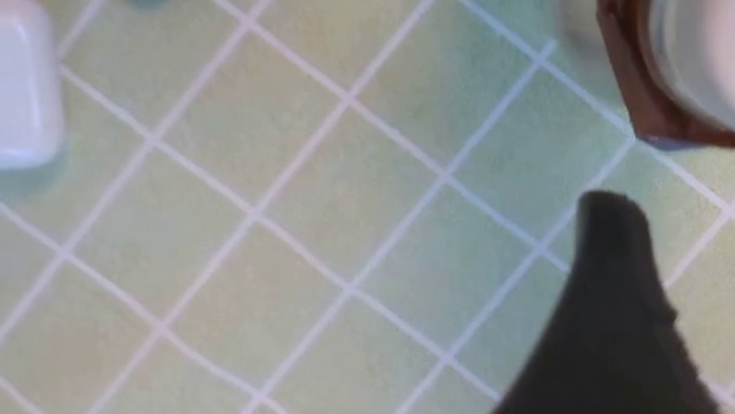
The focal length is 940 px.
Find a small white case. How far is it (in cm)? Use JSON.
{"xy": [25, 82], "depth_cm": 27.9}
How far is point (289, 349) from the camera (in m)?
0.308
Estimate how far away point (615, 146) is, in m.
0.299
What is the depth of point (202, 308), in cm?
30.6
